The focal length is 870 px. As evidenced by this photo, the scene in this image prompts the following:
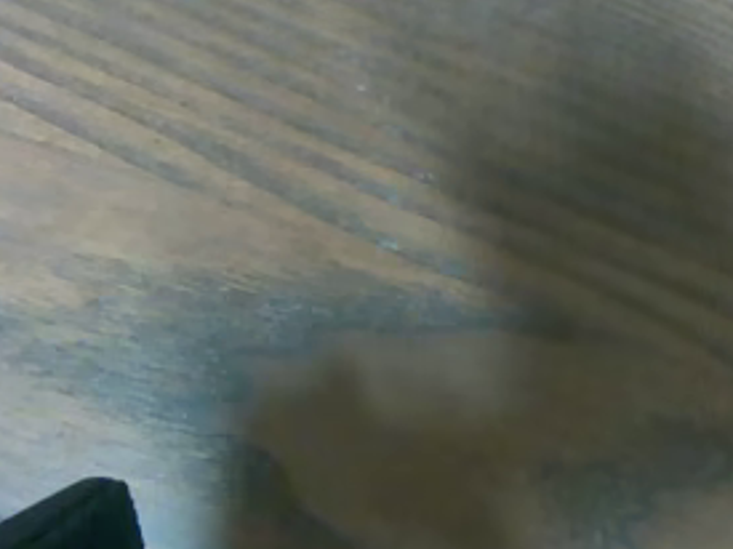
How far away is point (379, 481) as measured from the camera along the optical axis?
17.7cm

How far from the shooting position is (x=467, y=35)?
20.1 cm

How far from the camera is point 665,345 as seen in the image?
7.11 inches

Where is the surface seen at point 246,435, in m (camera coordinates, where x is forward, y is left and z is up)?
(0.180, 0.022, -0.032)

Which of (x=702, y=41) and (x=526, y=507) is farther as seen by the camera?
(x=702, y=41)

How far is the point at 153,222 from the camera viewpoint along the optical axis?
0.192 meters

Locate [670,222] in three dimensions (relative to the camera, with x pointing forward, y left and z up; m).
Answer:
(0.188, -0.069, 0.012)

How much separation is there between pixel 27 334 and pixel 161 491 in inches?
1.63

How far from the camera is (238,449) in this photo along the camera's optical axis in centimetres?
18.0

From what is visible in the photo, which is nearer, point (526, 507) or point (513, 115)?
point (526, 507)

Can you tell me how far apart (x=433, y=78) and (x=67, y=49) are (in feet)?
0.263

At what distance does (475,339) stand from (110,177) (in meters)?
0.084

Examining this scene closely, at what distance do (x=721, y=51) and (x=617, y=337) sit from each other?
0.253 feet

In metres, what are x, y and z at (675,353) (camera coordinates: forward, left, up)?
(0.180, -0.067, -0.017)

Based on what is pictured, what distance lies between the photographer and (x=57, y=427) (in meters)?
0.182

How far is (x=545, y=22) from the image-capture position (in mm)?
201

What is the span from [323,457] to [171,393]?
0.033 metres

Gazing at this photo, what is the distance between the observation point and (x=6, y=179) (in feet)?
0.642

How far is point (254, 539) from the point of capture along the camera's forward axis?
175 millimetres

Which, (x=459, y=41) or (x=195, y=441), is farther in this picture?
(x=459, y=41)

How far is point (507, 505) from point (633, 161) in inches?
3.19
